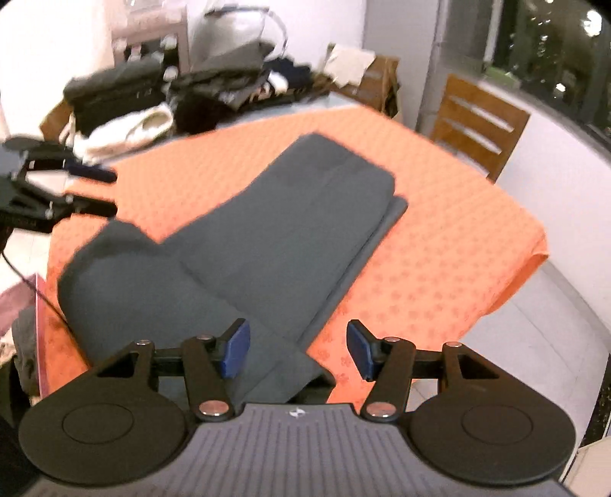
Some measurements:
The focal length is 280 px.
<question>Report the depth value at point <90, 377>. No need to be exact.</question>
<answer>The camera is 6 centimeters from point <90, 377>.</answer>
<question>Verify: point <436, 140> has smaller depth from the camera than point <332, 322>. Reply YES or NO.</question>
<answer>NO.</answer>
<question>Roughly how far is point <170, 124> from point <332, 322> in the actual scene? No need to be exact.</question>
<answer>That's roughly 54 centimeters.</answer>
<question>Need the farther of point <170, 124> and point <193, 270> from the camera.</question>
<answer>Point <170, 124> lies farther out.</answer>
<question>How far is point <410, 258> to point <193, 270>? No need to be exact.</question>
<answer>Straight line: 26 centimeters.</answer>
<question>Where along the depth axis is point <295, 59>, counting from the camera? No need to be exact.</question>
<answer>That's 122 centimeters.</answer>
